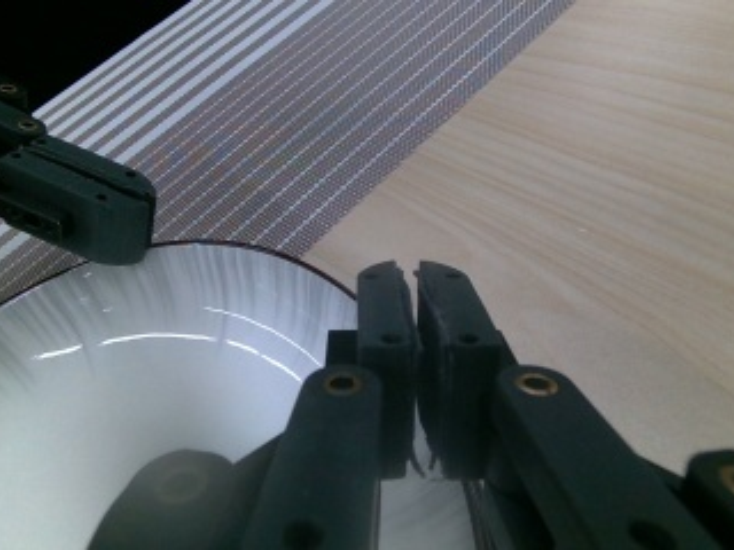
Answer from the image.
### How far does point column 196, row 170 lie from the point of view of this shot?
25.9 cm

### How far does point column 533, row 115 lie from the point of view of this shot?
20.9 cm

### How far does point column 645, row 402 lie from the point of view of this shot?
13.3 cm

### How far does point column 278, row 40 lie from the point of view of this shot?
31.9 cm

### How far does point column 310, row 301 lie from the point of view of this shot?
14.2 cm

